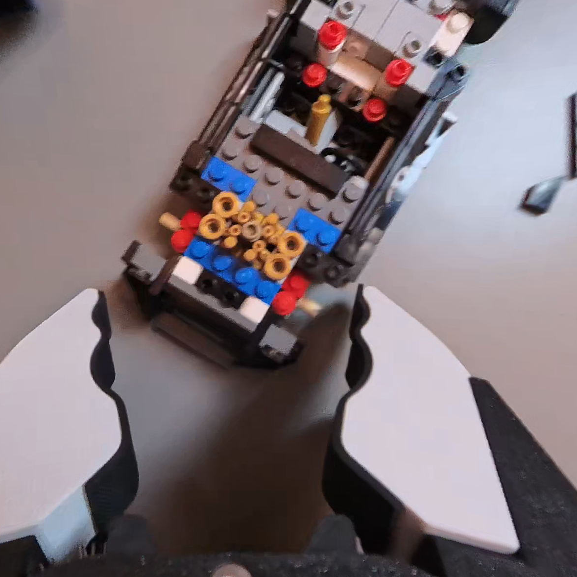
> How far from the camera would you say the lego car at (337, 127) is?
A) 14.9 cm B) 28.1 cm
A
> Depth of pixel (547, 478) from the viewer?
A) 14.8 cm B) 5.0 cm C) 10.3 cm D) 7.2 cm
D
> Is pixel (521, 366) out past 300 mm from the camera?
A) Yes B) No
B
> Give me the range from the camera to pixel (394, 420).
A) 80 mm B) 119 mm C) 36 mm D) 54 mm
A
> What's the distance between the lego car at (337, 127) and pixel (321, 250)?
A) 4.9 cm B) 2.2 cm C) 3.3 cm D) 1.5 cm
A
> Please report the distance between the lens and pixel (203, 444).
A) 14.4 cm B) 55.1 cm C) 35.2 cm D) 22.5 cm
A
